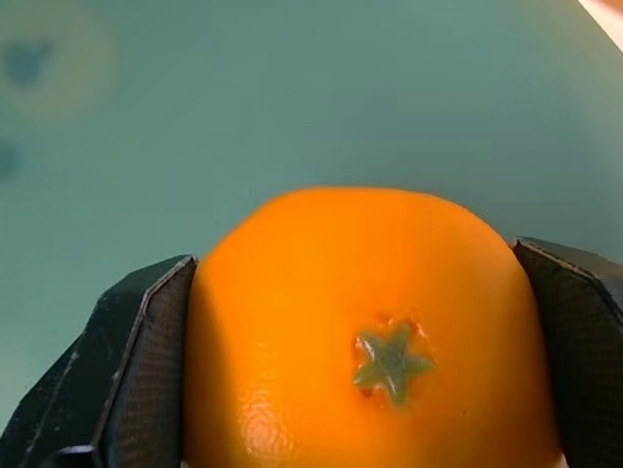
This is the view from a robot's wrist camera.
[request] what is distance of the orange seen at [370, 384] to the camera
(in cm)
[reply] 7.3 cm
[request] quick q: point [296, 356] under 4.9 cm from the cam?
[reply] Nope
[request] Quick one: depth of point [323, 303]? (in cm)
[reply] 7.7 cm
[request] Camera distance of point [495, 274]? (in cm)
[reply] 8.3 cm
